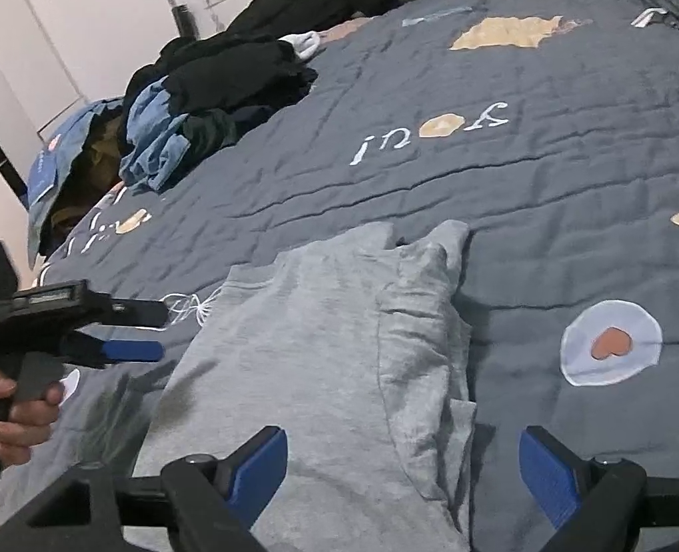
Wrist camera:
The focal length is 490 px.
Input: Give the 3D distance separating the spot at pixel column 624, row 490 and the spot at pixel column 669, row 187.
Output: 34.8 cm
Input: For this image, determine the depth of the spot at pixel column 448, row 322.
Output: 27.5 cm
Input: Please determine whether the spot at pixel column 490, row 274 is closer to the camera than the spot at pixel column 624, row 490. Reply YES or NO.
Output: NO
